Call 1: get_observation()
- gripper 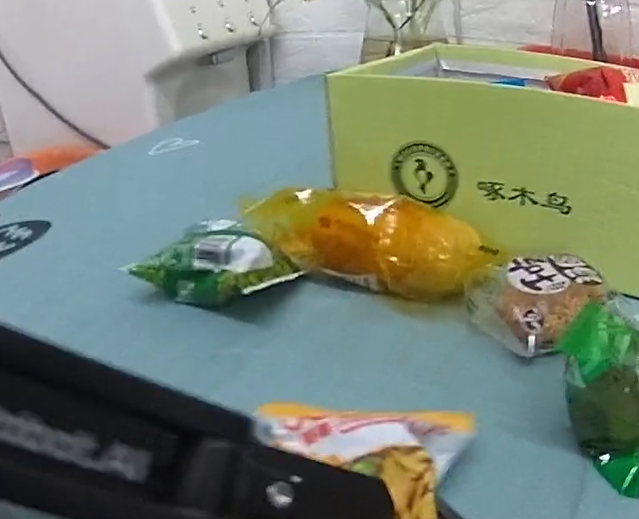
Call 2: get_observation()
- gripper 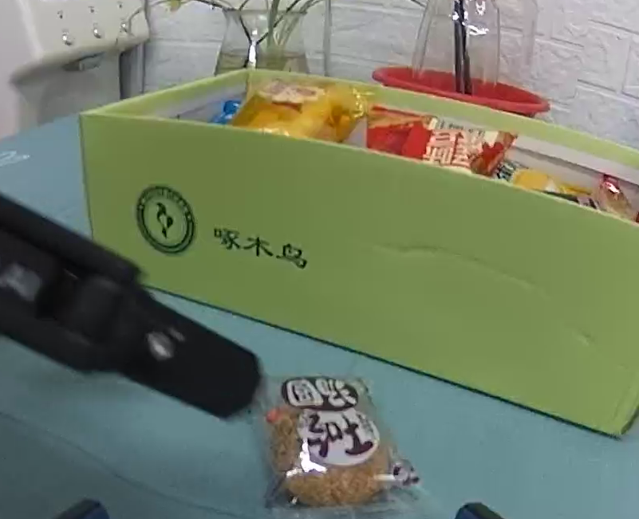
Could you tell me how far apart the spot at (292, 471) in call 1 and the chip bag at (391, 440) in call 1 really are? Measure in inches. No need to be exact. 2 inches
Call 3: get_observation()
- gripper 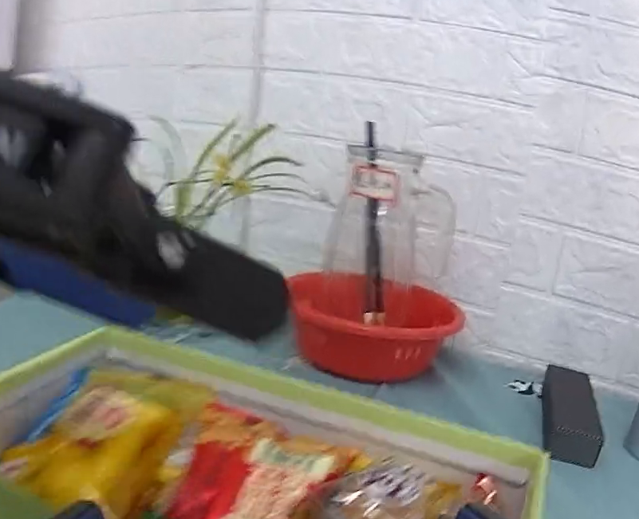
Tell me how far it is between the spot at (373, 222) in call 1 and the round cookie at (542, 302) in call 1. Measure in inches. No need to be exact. 3 inches
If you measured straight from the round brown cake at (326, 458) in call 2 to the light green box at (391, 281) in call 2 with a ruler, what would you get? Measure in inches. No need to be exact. 3 inches
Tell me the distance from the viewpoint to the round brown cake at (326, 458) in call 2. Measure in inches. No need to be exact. 7 inches
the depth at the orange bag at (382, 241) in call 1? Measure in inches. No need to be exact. 10 inches
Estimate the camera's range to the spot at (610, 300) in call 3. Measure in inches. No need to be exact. 23 inches
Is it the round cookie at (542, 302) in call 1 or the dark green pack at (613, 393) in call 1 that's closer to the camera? the dark green pack
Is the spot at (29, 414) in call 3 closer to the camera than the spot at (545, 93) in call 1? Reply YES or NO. NO
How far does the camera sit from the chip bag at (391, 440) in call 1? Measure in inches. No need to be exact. 6 inches
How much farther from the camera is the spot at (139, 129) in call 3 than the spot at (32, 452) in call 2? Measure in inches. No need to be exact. 23 inches
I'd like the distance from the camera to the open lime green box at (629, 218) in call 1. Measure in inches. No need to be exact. 9 inches
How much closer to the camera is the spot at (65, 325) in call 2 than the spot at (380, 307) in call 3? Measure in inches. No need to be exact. 20 inches
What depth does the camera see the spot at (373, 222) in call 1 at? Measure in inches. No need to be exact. 10 inches
